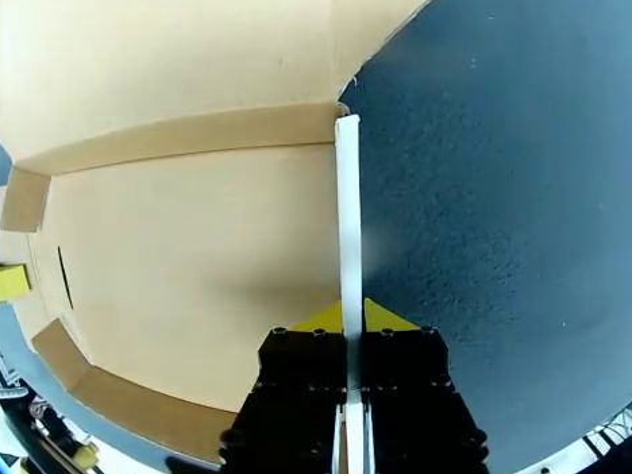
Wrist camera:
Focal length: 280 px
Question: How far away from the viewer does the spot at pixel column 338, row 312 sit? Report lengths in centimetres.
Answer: Roughly 8.8 centimetres.

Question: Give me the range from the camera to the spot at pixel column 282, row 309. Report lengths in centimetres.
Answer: Roughly 12.1 centimetres.

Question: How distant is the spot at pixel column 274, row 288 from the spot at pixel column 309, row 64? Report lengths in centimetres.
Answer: Roughly 9.4 centimetres.

